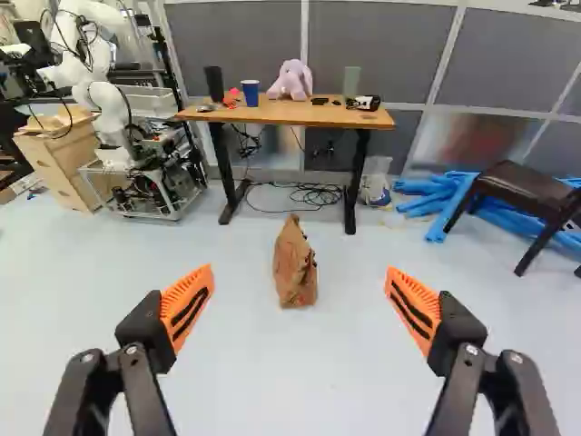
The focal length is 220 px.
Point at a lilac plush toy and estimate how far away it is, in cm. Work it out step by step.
Pixel: (290, 82)
Edges: (289, 95), (291, 59)
Size in the image = √((291 - 289)² + (95 - 59)²) = 36 px
Physical size ≈ 22.7 cm
Depth = focal length · physical size / size in the image = 220 · 22.7 / 36 = 138.7 cm
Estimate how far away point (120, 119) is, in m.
1.206
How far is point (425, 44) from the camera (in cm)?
126.7
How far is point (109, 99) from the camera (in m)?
1.120
